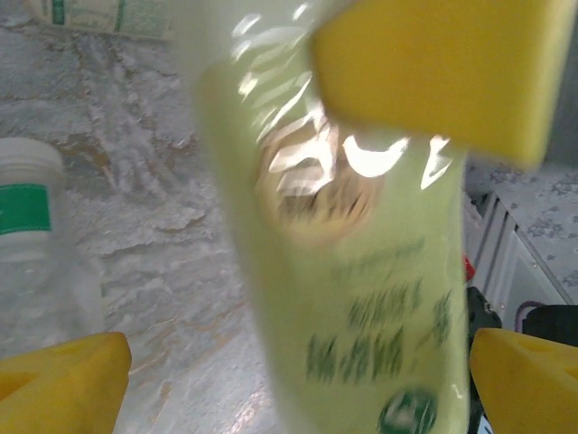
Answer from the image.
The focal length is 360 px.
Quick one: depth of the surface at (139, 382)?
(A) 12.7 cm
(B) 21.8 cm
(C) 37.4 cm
B
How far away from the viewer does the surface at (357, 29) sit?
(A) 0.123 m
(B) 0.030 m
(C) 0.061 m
C
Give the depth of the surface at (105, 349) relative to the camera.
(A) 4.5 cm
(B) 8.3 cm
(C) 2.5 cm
B
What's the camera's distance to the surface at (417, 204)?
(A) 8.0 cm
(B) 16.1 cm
A
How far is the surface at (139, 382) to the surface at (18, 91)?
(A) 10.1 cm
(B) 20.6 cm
B
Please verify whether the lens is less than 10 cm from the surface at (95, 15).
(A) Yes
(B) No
B
